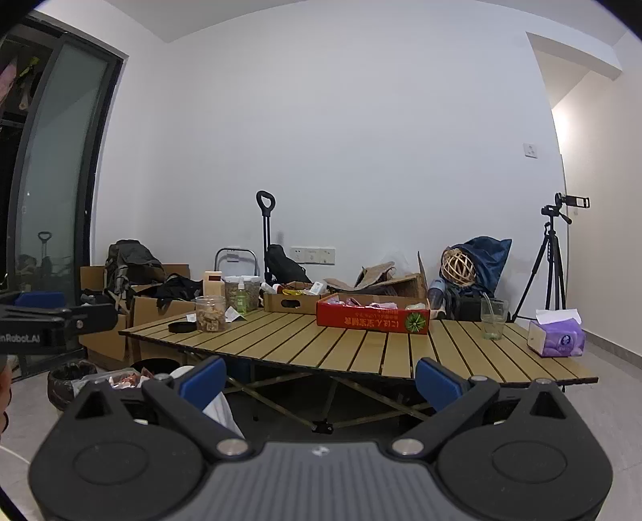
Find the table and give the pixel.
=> (361, 353)
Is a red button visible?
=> no
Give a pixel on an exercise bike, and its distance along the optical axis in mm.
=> exercise bike not found
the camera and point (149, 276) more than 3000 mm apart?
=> no
